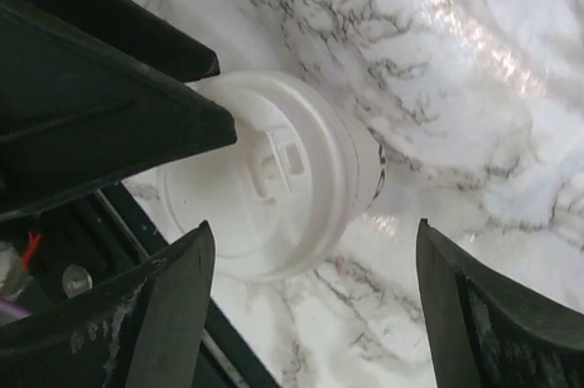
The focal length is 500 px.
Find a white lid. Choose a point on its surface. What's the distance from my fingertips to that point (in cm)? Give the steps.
Where the fingertips would meet: at (313, 239), depth ≈ 14.9 cm
White lid: at (273, 193), depth ≈ 19.1 cm
Forward = object depth - fingertip depth = 19.1 - 14.9 = 4.2 cm
Right of the fingertips ≈ -1.7 cm
Down from the fingertips ≈ -1.2 cm
Straight-line distance = √(forward² + right² + down²) = √(4.2² + (-1.7)² + (-1.2)²) = 4.7 cm
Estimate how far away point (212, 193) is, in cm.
20.3
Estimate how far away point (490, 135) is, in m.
0.280
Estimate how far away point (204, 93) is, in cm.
19.8
